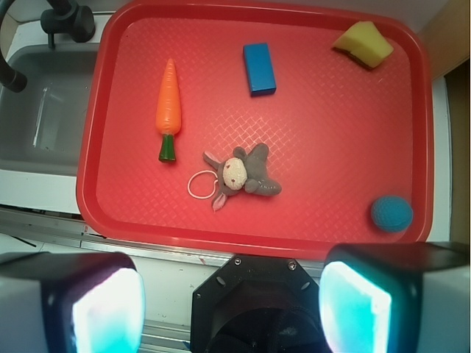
Q: With respect to the image's vertical axis, is the tray at pixel (253,232) displaced down or up from the block at pixel (259,68)?
A: Down.
Q: Is the sponge narrower than 20 mm or not?
A: No.
Q: Which way along the image's horizontal axis does the sponge need to go to meet the block at pixel (259,68)? Reply with left or right.
A: Left.
Q: In the image, to move the sponge to the mouse, is the direction down or up?
A: Down.
Q: To put the carrot where the mouse is, should it go right or left in the photo?
A: Right.
Q: Is the ball too wide to fit in the gripper, which opens to 100 mm?
A: No.
Q: For the ball, the stationary target, which direction must the tray at pixel (253,232) be moved horizontally in the image?
A: Right.
